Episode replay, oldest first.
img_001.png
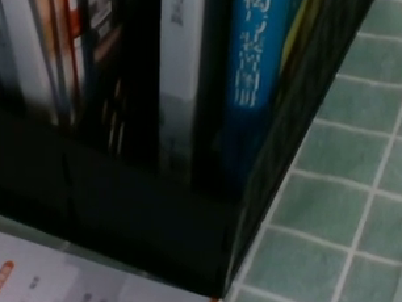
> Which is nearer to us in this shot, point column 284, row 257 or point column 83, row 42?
Depth-wise, of point column 284, row 257 and point column 83, row 42, the nearer is point column 83, row 42.
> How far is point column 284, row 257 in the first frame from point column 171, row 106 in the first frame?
The real-world distance between point column 284, row 257 in the first frame and point column 171, row 106 in the first frame is approximately 4.1 inches.
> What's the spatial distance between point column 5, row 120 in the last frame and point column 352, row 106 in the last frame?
A straight line from point column 5, row 120 in the last frame to point column 352, row 106 in the last frame would be 8.6 inches long.
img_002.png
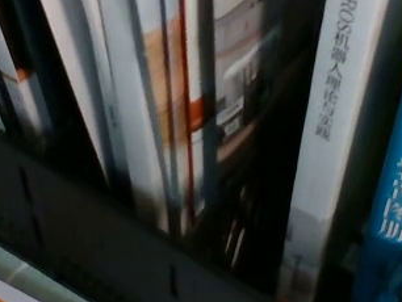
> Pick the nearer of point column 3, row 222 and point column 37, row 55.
Depth-wise, of point column 3, row 222 and point column 37, row 55, the nearer is point column 37, row 55.
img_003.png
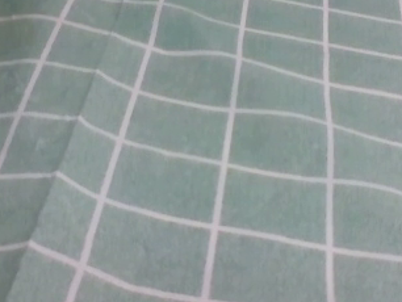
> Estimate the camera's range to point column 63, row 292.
The camera sees point column 63, row 292 at a depth of 11.5 inches.
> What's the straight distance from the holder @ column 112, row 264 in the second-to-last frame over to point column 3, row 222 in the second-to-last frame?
A string stretched from the holder @ column 112, row 264 in the second-to-last frame to point column 3, row 222 in the second-to-last frame would measure 3.3 inches.
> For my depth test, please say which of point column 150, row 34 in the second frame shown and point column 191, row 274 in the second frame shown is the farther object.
As for point column 150, row 34 in the second frame shown and point column 191, row 274 in the second frame shown, the farther away is point column 191, row 274 in the second frame shown.
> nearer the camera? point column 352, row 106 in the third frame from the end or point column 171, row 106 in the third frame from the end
In the depth comparison of point column 352, row 106 in the third frame from the end and point column 171, row 106 in the third frame from the end, the closer one is point column 171, row 106 in the third frame from the end.
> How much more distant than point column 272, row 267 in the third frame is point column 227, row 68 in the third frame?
The depth of point column 227, row 68 in the third frame exceeds that of point column 272, row 267 in the third frame by 3.7 inches.
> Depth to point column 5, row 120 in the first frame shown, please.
The photo places point column 5, row 120 in the first frame shown at a depth of 13.3 inches.
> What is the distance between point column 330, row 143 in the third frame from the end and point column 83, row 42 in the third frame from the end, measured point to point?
The actual distance between point column 330, row 143 in the third frame from the end and point column 83, row 42 in the third frame from the end is close to 6.9 inches.
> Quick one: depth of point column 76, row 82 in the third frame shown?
The z-distance from the camera to point column 76, row 82 in the third frame shown is 15.1 inches.
